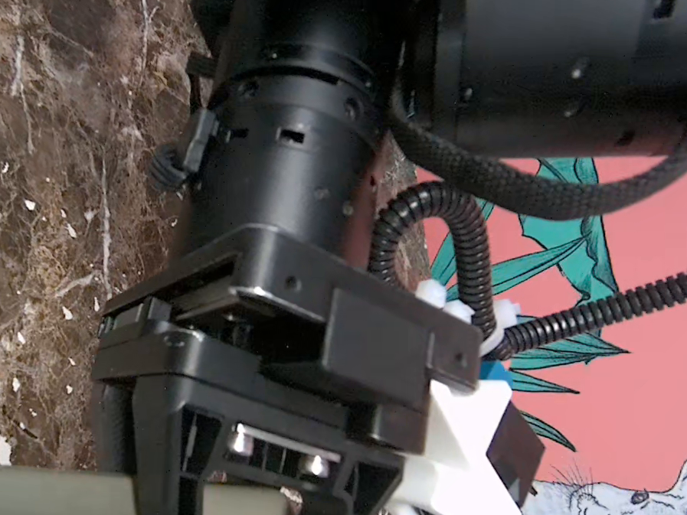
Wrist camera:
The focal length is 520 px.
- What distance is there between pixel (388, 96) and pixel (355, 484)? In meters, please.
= 0.100
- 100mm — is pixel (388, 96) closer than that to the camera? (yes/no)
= no
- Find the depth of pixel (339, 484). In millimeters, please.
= 119
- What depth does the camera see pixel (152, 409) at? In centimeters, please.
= 10.1
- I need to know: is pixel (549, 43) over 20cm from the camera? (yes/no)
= no
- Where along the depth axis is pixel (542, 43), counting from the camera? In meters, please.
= 0.140
